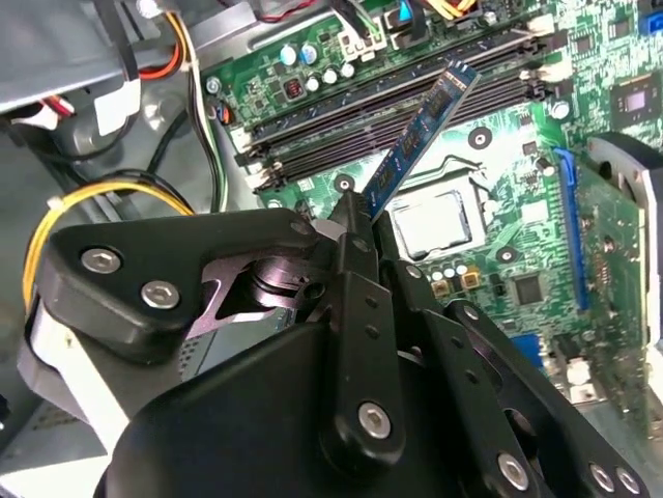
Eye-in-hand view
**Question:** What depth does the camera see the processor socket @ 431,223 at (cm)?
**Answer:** 23.3 cm.

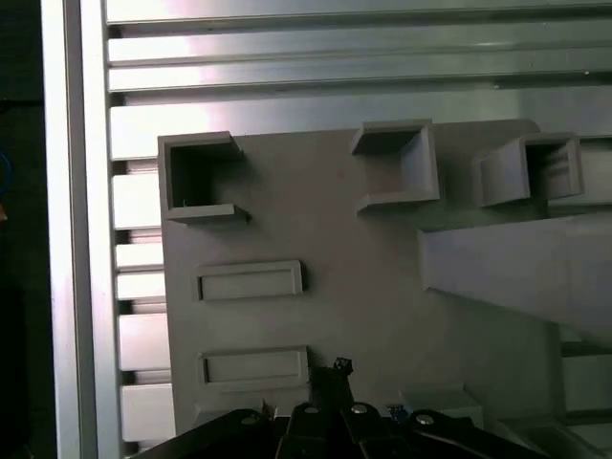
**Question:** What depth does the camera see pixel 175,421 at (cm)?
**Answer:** 20.6 cm.

